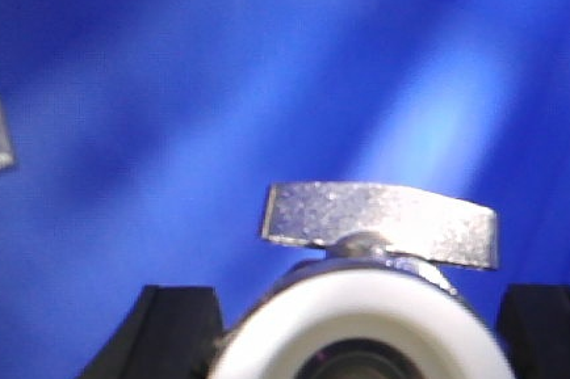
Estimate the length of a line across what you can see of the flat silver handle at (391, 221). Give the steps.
True size ≈ 4.5 cm
Edge pixels: (265, 206), (497, 235)
Size in pixels = √((497 - 265)² + (235 - 206)²) = 234 px
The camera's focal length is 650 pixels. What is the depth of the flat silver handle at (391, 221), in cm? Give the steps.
Distance from the camera = focal length · true size / size in pixels = 650 · 4.5 / 234 = 12.5 cm
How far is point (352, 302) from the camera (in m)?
0.090
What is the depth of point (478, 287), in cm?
31.1
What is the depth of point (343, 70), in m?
0.402
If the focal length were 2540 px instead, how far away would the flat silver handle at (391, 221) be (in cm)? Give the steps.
Distance from the camera = focal length · true size / size in pixels = 2540 · 4.5 / 234 = 48.8 cm
